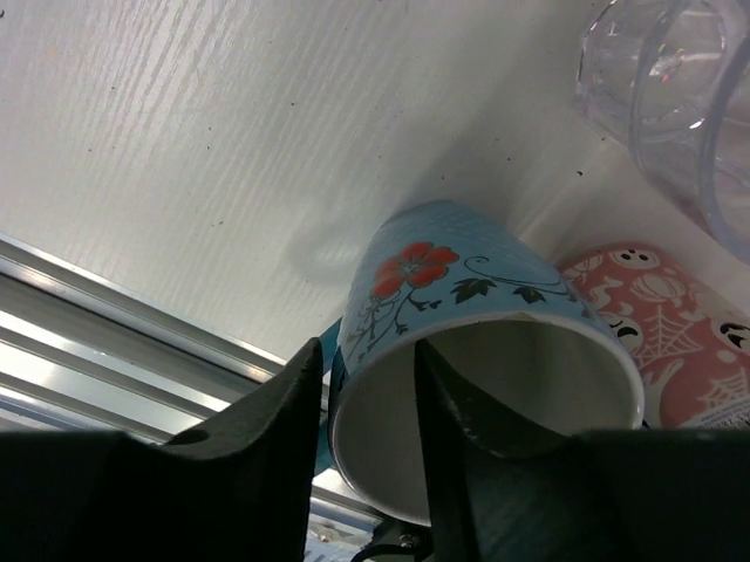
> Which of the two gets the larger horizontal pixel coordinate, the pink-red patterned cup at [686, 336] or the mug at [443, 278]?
The pink-red patterned cup.
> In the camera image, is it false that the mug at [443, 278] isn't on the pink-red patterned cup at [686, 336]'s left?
Yes.
